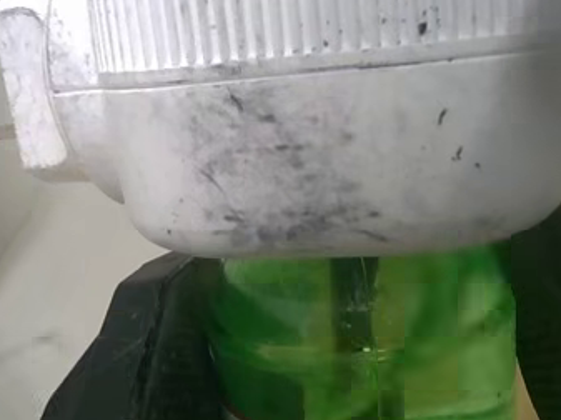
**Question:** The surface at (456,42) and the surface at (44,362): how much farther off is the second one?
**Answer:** Something like 14.0 cm.

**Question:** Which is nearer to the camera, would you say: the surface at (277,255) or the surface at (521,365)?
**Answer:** The surface at (277,255), it seems.

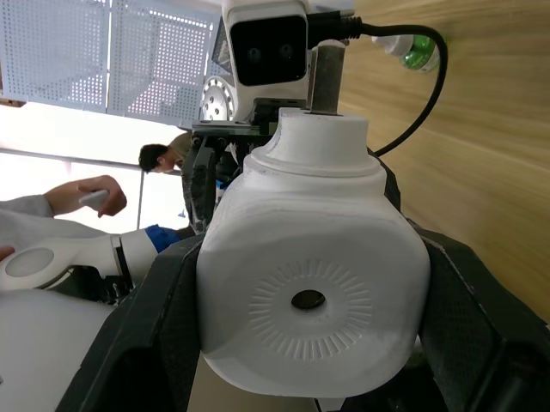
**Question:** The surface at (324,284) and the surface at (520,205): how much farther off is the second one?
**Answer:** Something like 16.9 cm.

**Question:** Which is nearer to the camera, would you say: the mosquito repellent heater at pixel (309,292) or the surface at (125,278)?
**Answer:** The mosquito repellent heater at pixel (309,292), it seems.

